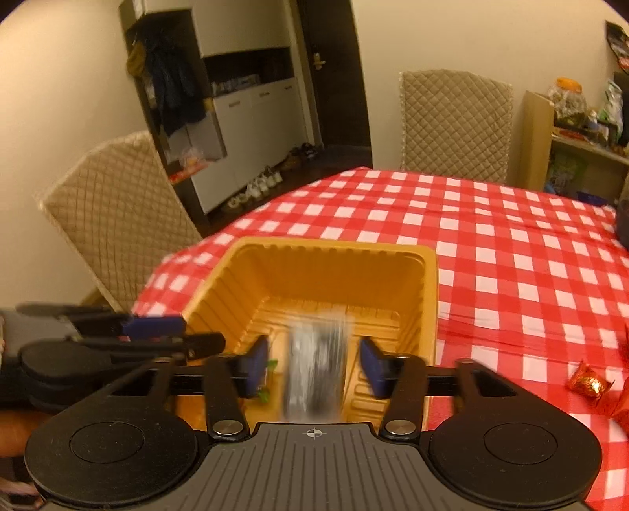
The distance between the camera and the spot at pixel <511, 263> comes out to 31cm.
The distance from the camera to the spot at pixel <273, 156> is 258cm.
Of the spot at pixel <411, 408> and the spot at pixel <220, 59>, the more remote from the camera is the spot at pixel <220, 59>.
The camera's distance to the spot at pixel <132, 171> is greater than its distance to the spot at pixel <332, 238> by 32cm.
